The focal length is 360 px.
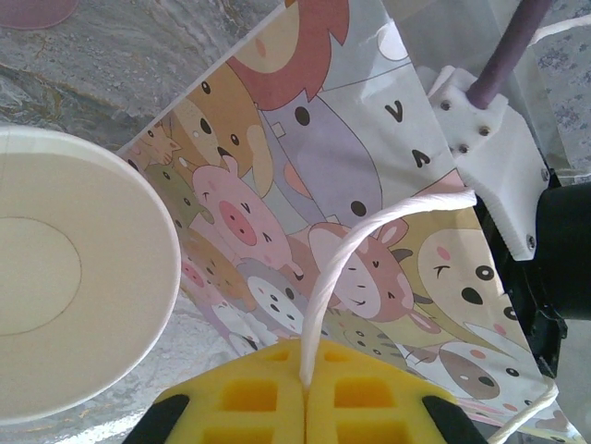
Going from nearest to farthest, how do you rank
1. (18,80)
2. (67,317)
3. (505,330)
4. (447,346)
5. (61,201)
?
(505,330)
(447,346)
(61,201)
(67,317)
(18,80)

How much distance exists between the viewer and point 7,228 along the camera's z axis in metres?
0.19

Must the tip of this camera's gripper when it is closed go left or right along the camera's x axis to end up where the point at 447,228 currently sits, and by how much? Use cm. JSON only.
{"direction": "right", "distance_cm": 4.3}

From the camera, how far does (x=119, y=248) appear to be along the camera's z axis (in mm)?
170

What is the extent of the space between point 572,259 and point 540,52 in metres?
0.77

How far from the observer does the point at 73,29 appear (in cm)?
28.7

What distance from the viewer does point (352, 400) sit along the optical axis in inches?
2.78

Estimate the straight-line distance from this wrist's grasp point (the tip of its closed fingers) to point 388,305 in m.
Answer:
0.07

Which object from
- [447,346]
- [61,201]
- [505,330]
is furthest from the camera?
[61,201]

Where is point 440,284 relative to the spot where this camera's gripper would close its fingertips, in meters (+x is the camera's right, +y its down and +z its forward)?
(0.048, -0.013, 0.034)

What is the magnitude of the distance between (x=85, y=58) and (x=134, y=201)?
221 mm

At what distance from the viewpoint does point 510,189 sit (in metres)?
0.13

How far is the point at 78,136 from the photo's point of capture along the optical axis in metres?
0.28

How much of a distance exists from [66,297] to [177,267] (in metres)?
0.11

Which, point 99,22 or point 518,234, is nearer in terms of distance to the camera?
point 518,234

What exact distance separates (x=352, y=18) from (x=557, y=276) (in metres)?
0.12

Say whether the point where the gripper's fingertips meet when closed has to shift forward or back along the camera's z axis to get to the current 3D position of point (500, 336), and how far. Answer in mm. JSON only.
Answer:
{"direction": "forward", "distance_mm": 35}

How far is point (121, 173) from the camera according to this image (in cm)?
13.3

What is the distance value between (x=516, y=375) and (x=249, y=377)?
11.9 cm

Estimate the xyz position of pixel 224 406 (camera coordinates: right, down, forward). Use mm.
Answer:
(-14, 33, 65)

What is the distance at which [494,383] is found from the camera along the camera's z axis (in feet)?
0.48

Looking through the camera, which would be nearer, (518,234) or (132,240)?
(518,234)

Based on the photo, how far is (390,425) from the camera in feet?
0.19

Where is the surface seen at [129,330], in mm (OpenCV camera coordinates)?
(-67, 43, 142)

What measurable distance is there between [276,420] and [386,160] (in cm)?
7.6

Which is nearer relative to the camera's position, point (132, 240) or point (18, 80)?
point (132, 240)

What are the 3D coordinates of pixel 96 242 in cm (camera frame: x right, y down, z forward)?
(-10.6, 1.1, 18.8)
